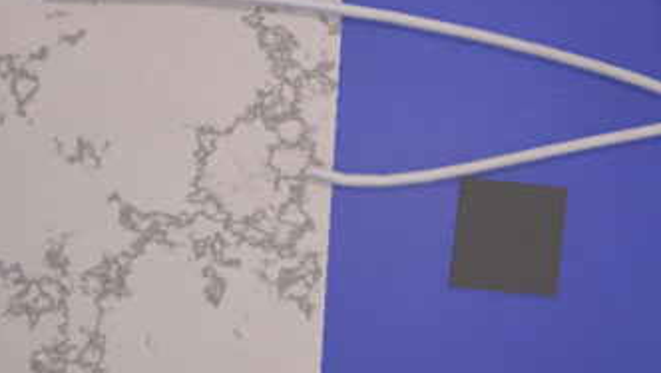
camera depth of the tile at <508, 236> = 39 cm
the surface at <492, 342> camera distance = 39 cm
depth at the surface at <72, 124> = 40 cm
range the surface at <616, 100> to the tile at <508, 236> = 10 cm
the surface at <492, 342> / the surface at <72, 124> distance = 26 cm
